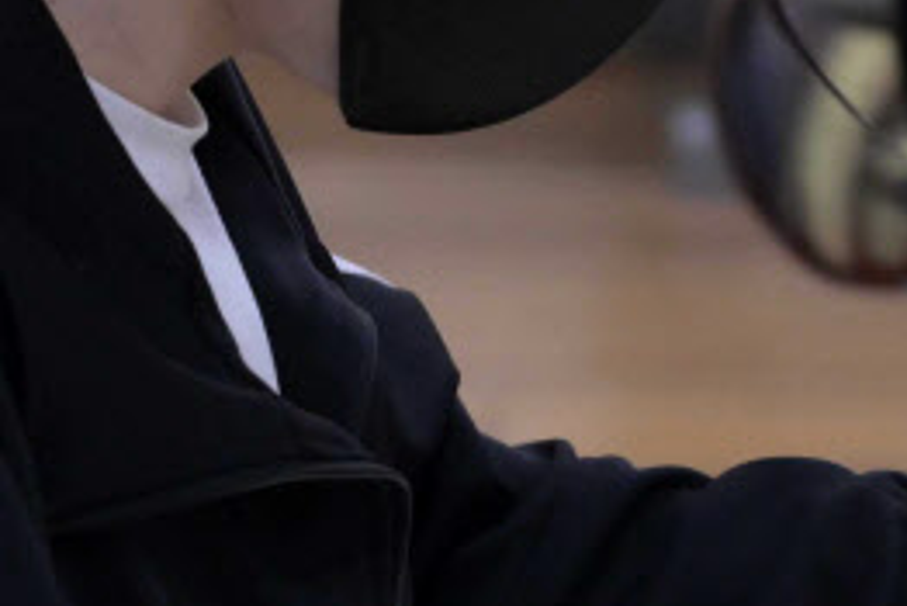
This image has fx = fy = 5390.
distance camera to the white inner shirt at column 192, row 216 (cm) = 164
